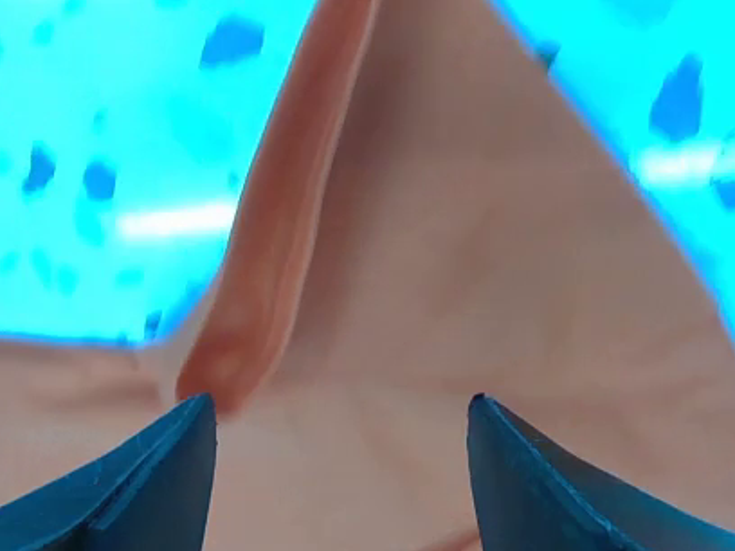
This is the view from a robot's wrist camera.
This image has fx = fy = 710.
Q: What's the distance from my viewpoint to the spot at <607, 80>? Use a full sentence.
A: From where the picture was taken, the spot at <607, 80> is about 0.179 metres away.
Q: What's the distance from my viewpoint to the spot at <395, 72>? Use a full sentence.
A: From where the picture was taken, the spot at <395, 72> is about 0.188 metres away.
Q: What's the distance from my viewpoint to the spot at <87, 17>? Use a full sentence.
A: From where the picture was taken, the spot at <87, 17> is about 0.200 metres away.
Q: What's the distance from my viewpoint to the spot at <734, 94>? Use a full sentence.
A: From where the picture was taken, the spot at <734, 94> is about 0.175 metres away.
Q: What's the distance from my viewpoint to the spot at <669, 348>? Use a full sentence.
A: From where the picture was taken, the spot at <669, 348> is about 0.209 metres away.
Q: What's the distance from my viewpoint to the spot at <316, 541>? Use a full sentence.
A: From where the picture was taken, the spot at <316, 541> is about 0.281 metres away.
